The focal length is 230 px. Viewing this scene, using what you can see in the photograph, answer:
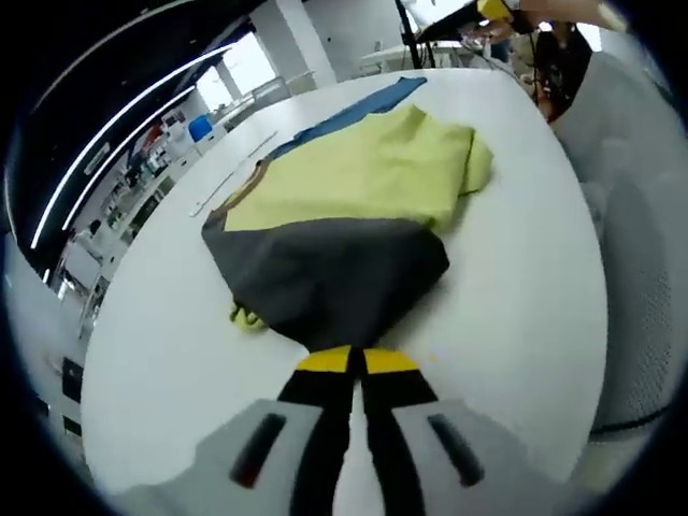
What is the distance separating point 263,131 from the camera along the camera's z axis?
55.3 cm

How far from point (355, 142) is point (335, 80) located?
16.099ft

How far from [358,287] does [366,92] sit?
1.821ft

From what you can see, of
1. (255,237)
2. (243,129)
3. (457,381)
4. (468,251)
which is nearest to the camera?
(457,381)

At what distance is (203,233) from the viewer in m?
0.278

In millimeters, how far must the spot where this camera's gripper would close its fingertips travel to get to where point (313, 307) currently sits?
31

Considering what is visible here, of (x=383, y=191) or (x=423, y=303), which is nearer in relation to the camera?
(x=423, y=303)

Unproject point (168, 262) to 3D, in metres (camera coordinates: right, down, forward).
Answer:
(-0.334, 0.018, 0.304)

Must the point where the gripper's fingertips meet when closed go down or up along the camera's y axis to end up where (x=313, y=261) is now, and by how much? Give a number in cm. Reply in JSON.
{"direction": "up", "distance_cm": 4.5}

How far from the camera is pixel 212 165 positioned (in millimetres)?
574

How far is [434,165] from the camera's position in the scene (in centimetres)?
17.0

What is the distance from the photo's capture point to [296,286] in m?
0.145

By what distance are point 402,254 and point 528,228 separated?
0.360 feet

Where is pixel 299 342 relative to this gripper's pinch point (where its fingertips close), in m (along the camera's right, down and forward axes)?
(-0.034, 0.009, 0.014)

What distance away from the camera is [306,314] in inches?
5.39

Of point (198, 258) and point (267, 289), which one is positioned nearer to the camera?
point (267, 289)

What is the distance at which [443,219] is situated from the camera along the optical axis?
0.151 metres

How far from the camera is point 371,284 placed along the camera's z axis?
12.7 cm

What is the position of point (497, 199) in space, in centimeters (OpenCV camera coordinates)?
(12.1, -4.5, 16.1)

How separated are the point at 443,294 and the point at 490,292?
3.2cm

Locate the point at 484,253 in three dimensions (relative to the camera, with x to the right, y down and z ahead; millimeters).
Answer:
(91, 0, 139)

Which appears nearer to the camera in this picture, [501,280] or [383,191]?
[501,280]

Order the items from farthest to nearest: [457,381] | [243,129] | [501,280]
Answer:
1. [243,129]
2. [501,280]
3. [457,381]

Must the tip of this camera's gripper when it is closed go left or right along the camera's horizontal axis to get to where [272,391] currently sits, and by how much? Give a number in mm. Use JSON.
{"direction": "left", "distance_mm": 54}

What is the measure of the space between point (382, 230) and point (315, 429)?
0.348 feet

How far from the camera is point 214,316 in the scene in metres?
0.187

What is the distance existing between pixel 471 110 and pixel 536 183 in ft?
0.647
